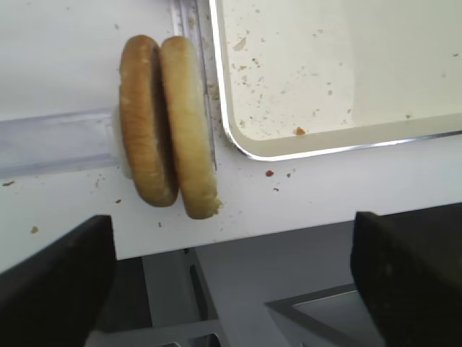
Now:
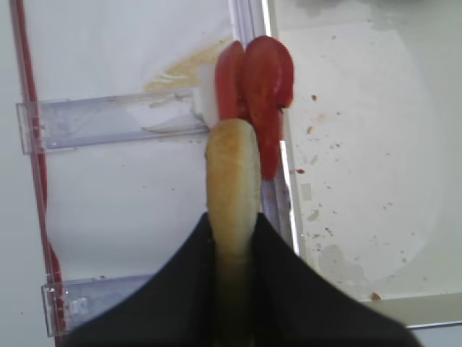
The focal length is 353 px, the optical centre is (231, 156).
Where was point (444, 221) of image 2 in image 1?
[371, 51]
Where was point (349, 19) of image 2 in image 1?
out of view
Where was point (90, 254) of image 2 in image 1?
out of view
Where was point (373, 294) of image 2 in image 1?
[298, 129]
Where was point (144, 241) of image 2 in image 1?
[36, 76]
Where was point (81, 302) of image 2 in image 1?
out of view
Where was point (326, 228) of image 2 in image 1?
[254, 59]
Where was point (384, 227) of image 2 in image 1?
[313, 58]
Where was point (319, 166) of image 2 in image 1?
out of view
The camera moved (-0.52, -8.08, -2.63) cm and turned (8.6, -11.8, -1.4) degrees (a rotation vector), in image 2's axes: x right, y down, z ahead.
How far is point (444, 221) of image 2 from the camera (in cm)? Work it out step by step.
Match in image 1: (371, 51)
Lens distortion: small
Corrected for the turn = (371, 51) rotated by (-8.6, 11.8, 1.4) degrees = (460, 103)
Parallax in y = 103 - 221 = -118 px
Pixels from centre = 103 - 156 = -53 px
Depth = (focal length * move down - pixels from centre * move ahead) / parallax = (353 * (-8.08) - (-53) * (-2.63)) / (-118) = (-2852.24 - 139.39) / (-118) = -2991.63 / (-118) = 25.4 cm
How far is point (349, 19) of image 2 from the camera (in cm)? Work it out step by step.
Match in image 1: out of view, so can't triangulate
Estimated depth: about 25.8 cm
